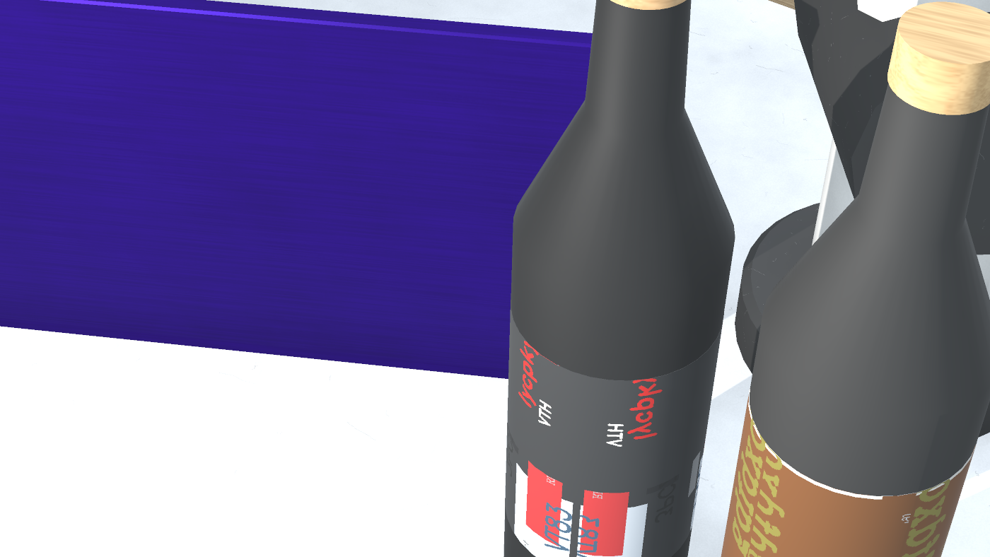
What distance is the laptop at <273, 176> from the camera at in metres?
~0.687 m

From the camera, how far is point <603, 133> in metres?
~0.526 m

quick check: point <775, 527> or point <379, 290> closer to cam?
Point <775, 527>

Give the depth of point <510, 249> relative to the camera. Report lengths in metres.
~0.702 m

From this vantage point, how far off is point <562, 112> in metres?
~0.639 m

I'm trying to tell which is farther from the camera, point <138, 119> or point <600, 423>.
Point <138, 119>

how far is point <379, 290> from point <603, 133> in real life
Report lengths in metres.
~0.231 m

